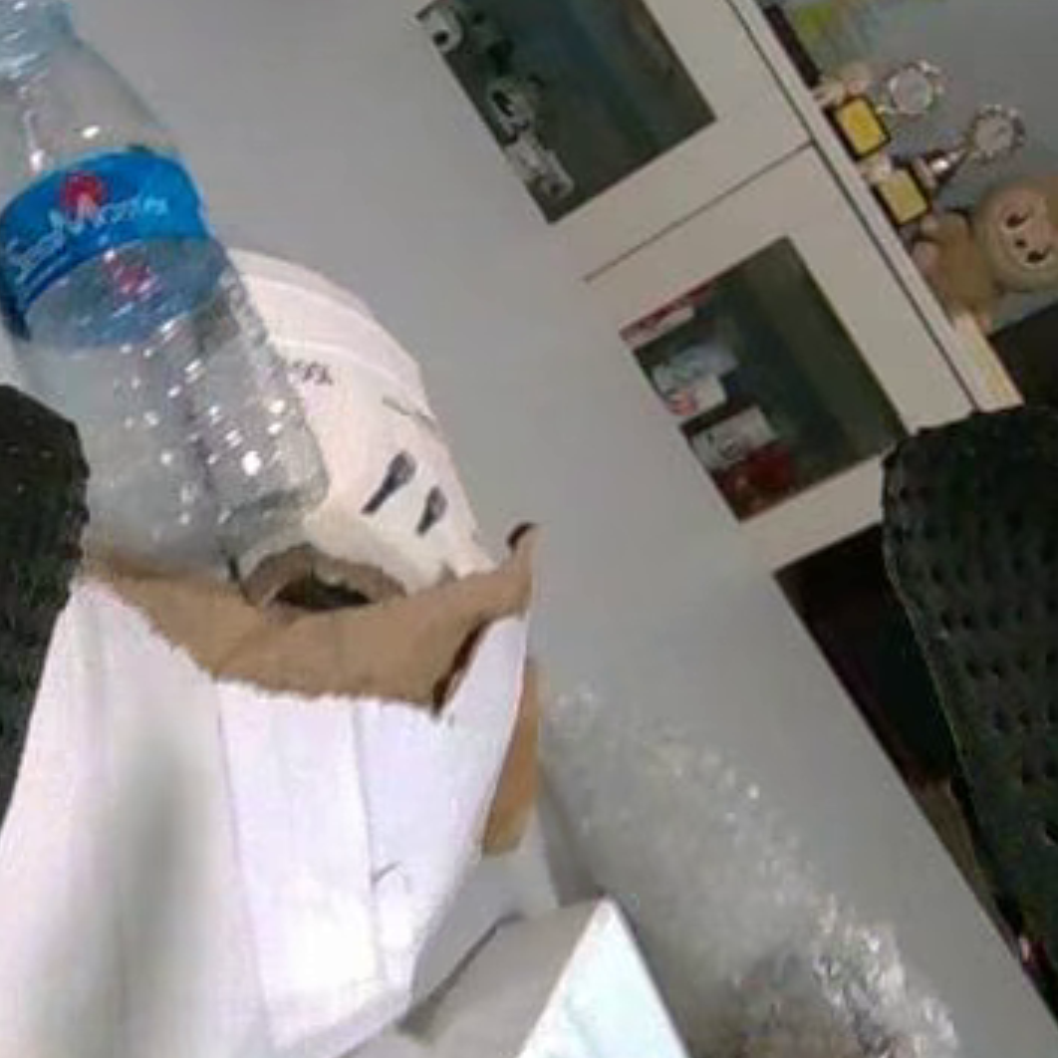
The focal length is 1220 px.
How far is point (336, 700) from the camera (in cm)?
25.6
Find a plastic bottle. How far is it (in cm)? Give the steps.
Location: (118, 354)
Opposite edges: (2, 315), (209, 228)
Size in the image = √((209 - 2)² + (315 - 228)²) = 225 px
Real size ≈ 5.2 cm
Distance = focal length · real size / size in the image = 1220 · 5.2 / 225 = 28.2 cm
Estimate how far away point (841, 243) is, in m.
1.073
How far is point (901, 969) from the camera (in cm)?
30.9
